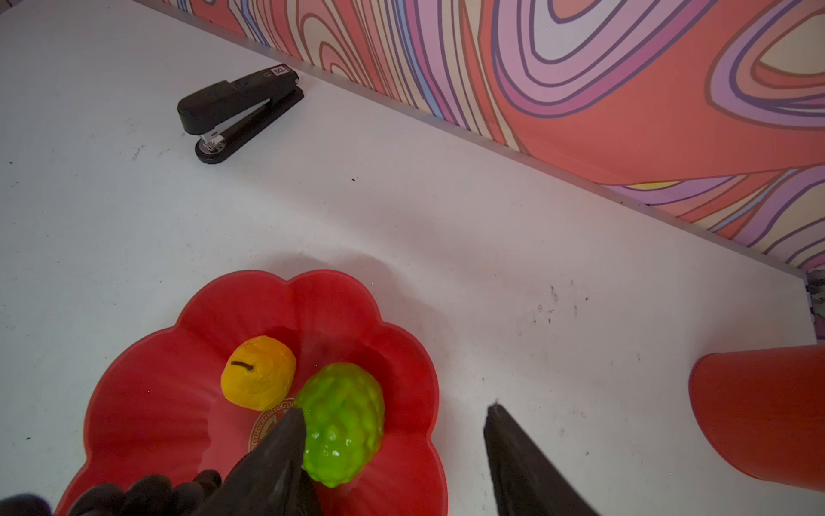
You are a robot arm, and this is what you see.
If the camera moved only as far as the green ball @ [339, 398] is away, would it still fall short of the black stapler @ [267, 90]?
1. yes
2. no
1
Sorting the green ball @ [339, 398] and the black stapler @ [267, 90] by pixel row counted from the top, smallest first, which ends up first in the list: the black stapler @ [267, 90] or the green ball @ [339, 398]?
1. the green ball
2. the black stapler
2
A scan reads the image's pixels row by row starting from the top. Which does it reach first, the small yellow pear-shaped fruit @ [259, 371] or the black stapler @ [267, 90]?
1. the small yellow pear-shaped fruit
2. the black stapler
2
